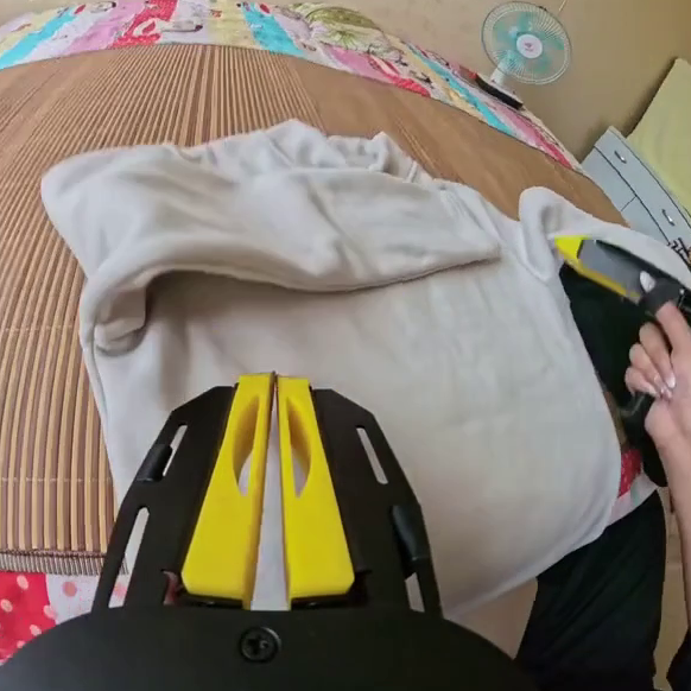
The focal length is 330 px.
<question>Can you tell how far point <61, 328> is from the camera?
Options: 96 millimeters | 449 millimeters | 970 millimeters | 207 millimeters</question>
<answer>207 millimeters</answer>
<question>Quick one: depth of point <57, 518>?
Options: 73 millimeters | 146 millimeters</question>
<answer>146 millimeters</answer>
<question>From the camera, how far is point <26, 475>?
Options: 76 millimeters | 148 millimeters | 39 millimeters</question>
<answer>148 millimeters</answer>
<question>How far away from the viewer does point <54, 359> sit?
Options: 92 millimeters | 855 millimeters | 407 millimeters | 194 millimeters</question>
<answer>194 millimeters</answer>
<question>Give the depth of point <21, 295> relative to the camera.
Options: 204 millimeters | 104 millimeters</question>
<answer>204 millimeters</answer>
